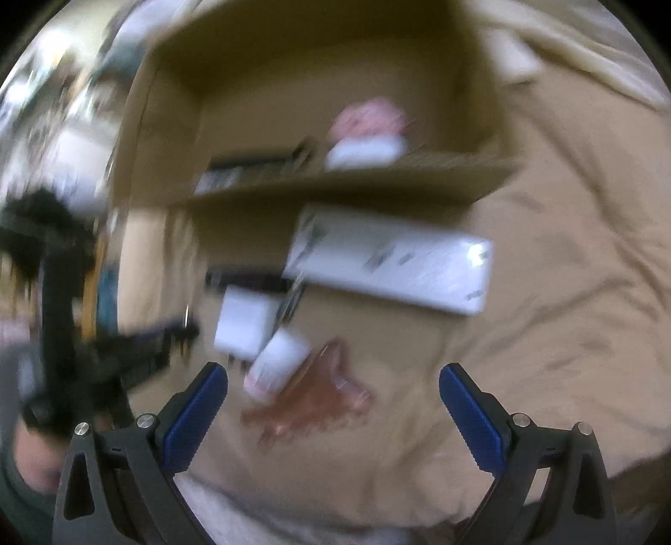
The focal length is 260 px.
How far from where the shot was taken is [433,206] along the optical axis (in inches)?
6.72

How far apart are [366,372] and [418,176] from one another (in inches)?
4.78

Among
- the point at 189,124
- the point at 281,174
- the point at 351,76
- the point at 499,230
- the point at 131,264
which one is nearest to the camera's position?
the point at 281,174

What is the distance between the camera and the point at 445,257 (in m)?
0.14

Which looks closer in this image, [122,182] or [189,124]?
[122,182]

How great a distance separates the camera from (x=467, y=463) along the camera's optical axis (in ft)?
0.40

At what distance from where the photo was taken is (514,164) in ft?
0.26

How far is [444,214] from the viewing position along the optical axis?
16.7 cm

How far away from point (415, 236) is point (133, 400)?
375 mm

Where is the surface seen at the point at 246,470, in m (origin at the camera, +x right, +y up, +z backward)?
(-0.079, -0.170, -0.169)

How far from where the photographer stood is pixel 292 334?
183mm

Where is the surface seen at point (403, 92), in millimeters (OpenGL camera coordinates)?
(57, 154, -177)

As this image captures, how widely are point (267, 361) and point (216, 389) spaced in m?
0.07

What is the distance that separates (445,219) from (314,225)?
88 millimetres

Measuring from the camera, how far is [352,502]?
0.14 m

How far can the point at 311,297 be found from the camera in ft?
0.61

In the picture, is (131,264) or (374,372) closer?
(374,372)

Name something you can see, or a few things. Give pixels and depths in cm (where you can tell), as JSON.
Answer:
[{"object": "box", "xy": [337, 184]}, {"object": "charger", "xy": [246, 327], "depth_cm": 17.5}, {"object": "pill bottle", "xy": [277, 365], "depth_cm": 16.0}, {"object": "crumpled reddish clear wrapper", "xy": [316, 400]}]
